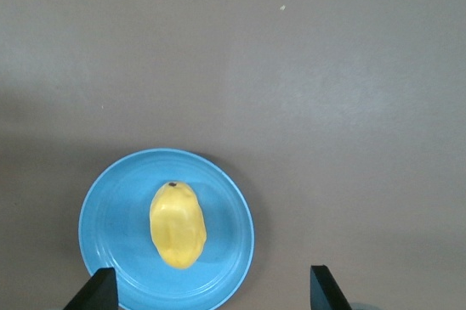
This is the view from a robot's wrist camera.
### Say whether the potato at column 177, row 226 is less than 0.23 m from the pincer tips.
yes

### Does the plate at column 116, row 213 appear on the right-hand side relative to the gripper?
no

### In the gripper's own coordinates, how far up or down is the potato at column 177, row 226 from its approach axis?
1.1 in down

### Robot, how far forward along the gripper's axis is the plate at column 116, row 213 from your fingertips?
8.5 in

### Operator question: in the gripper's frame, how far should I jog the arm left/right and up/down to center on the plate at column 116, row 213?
5.0 in left / 1.3 in down

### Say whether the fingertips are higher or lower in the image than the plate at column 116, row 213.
lower

